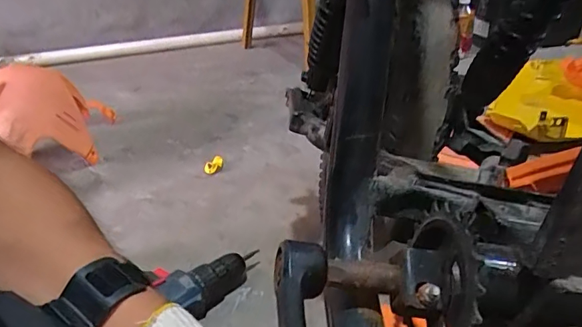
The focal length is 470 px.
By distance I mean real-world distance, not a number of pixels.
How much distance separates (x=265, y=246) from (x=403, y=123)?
320 millimetres

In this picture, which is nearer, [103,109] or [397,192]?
[397,192]

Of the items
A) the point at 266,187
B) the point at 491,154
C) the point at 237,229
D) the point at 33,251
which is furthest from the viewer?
the point at 266,187

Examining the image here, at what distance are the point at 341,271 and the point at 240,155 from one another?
2.210ft

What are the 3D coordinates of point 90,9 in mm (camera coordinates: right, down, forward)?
(-579, -447, 1377)

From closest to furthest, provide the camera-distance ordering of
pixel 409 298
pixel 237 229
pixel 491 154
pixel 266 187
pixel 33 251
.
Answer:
1. pixel 409 298
2. pixel 33 251
3. pixel 491 154
4. pixel 237 229
5. pixel 266 187

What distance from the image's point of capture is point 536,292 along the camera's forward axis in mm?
225

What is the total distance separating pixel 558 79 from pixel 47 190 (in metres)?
1.172

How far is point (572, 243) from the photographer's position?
0.689ft

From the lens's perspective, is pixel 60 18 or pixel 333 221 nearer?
pixel 333 221

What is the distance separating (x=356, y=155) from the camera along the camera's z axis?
0.947ft

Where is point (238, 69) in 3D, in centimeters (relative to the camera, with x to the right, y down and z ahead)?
(-14.4, -26.2, 131.1)

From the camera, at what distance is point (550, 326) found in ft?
0.813

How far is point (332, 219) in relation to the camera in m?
0.278

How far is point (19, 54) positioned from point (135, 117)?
0.458 meters

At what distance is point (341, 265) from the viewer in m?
0.239

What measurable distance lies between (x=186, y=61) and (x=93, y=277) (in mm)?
1032

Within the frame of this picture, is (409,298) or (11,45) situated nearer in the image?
(409,298)

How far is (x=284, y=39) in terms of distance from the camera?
1396mm

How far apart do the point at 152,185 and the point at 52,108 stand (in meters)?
0.228

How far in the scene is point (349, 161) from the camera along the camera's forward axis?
29.3cm

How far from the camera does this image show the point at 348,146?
29.3 cm

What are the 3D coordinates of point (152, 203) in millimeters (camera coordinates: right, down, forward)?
(-231, 67, 789)
